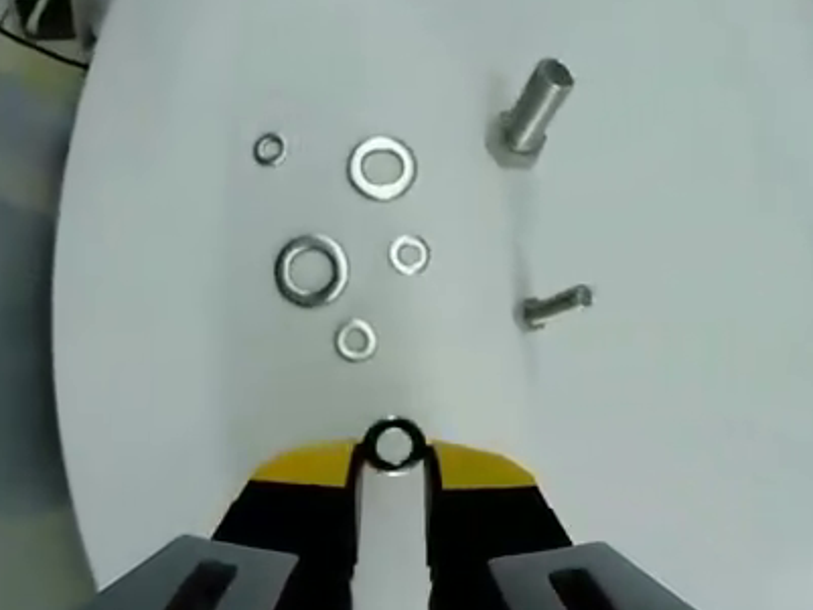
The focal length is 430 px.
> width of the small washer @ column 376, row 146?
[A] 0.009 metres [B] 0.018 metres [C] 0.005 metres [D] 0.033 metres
D
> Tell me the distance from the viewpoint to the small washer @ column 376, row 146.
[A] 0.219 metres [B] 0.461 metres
A
